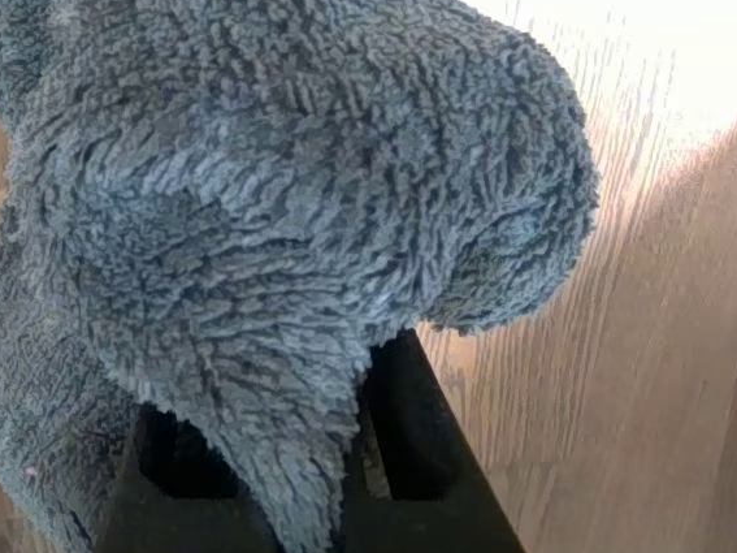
Query: Range to the surface at (584, 29), in centimetres?
Result: 51.3
Query: depth from camera for the surface at (673, 81)
[centimetres]
Result: 55.1
Query: Distance from the surface at (666, 241) to the surface at (650, 78), in centimetres?
Result: 12.2
Query: Is the surface at (650, 78) nearer to the camera than the surface at (599, 389), or the other way round?
Result: surface at (650, 78)
